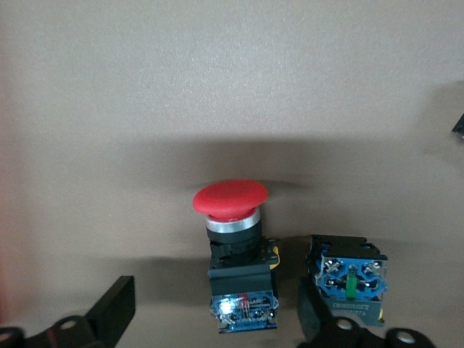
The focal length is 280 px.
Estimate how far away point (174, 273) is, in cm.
17.5
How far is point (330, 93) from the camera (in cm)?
15.0
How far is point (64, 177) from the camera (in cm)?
16.5
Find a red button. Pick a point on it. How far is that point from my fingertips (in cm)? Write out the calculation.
Where the fingertips would meet: at (216, 283), depth ≈ 16.4 cm
Red button: at (230, 199), depth ≈ 13.7 cm
Forward = object depth - fingertip depth = 13.7 - 16.4 = -2.7 cm
Right of the fingertips ≈ 0.9 cm
Down from the fingertips ≈ -5.2 cm
Straight-line distance = √(forward² + right² + down²) = √((-2.7)² + 0.9² + (-5.2)²) = 5.9 cm
